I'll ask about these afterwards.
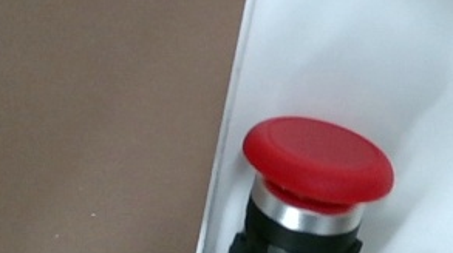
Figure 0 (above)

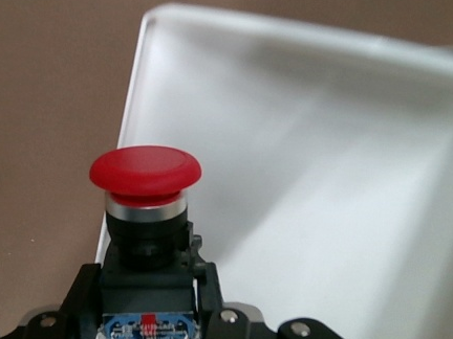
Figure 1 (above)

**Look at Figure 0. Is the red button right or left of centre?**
right

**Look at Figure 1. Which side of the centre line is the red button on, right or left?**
left

